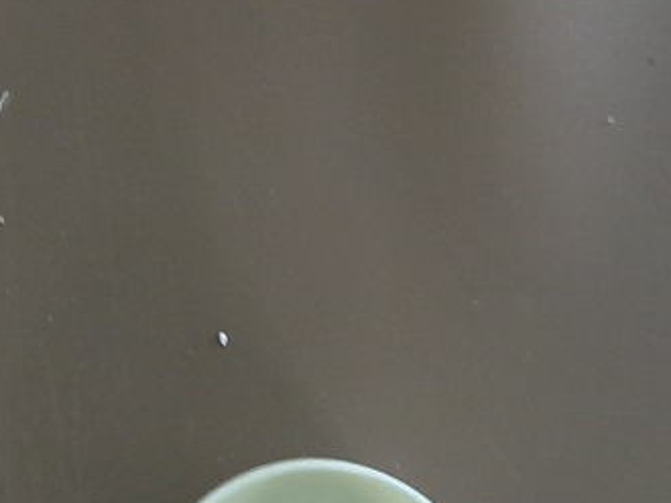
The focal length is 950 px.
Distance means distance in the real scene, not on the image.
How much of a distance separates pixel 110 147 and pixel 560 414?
16.0 cm

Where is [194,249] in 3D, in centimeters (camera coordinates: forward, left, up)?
(29.1, 4.4, 0.1)

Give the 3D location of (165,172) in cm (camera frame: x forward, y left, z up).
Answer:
(29.4, 5.3, 2.5)

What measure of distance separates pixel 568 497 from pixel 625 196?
0.307 feet

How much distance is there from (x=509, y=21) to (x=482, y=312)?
94mm

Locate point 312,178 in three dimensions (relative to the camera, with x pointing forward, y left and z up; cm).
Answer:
(29.5, 0.7, 2.3)

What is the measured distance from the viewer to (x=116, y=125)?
29.5 cm

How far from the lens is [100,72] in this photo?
297 mm

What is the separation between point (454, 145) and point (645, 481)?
0.116 meters

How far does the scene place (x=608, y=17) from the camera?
304mm

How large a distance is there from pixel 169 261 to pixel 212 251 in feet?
0.044

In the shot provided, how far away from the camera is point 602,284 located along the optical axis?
0.961ft

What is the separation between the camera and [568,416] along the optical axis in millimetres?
287

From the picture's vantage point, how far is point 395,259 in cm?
29.2

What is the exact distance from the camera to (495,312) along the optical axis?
0.291 meters

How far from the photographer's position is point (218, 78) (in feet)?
0.978

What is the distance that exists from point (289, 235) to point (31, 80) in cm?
9.5

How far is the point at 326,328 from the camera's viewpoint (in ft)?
0.947
